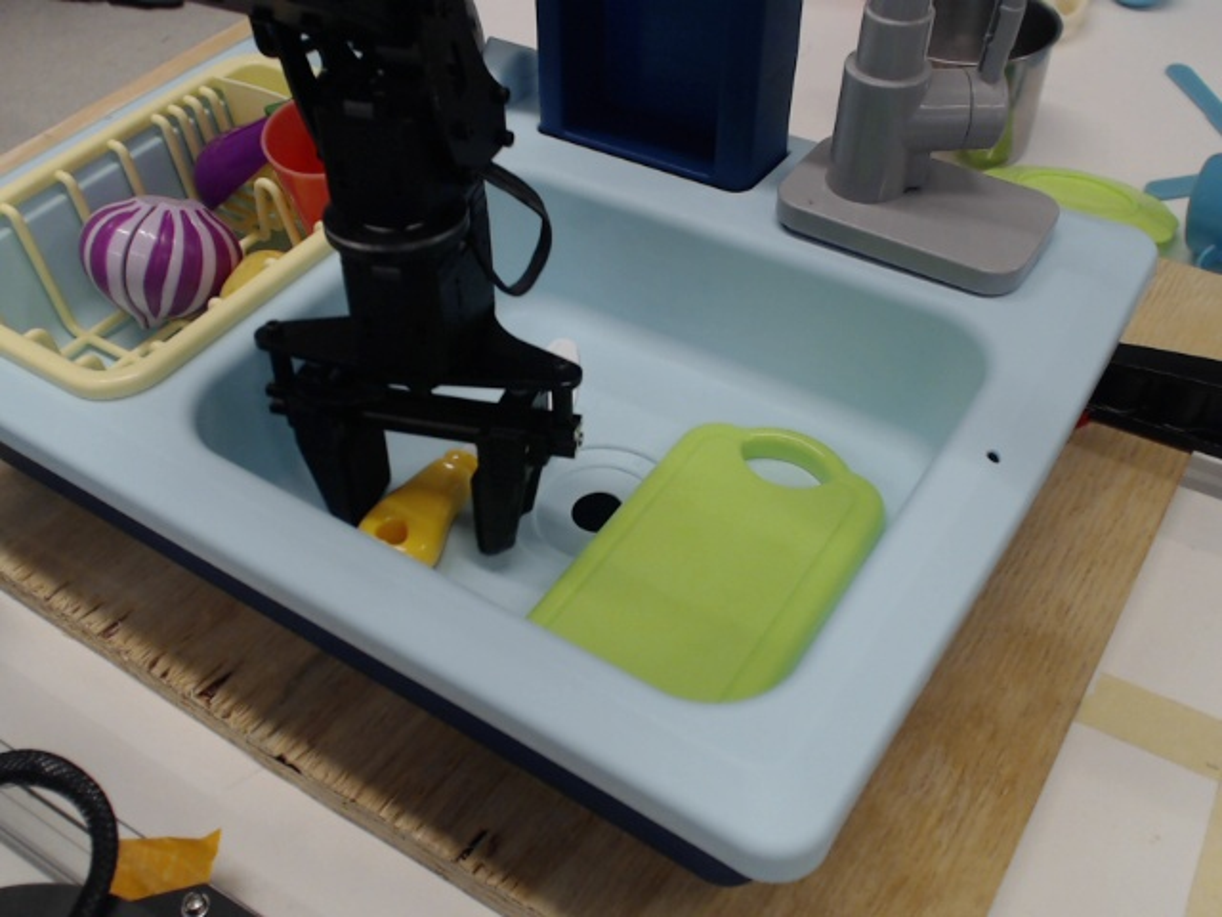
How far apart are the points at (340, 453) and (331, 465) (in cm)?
0.5
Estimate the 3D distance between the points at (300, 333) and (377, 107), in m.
0.090
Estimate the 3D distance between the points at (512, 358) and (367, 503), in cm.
8.3
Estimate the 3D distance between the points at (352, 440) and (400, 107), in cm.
12.3
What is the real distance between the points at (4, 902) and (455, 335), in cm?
18.1
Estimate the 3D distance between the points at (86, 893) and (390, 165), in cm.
18.9
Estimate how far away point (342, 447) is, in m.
0.364
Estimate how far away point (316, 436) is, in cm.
35.8
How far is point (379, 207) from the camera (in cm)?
30.5
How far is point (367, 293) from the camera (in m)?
0.323
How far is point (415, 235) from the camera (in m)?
0.306
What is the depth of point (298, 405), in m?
0.352
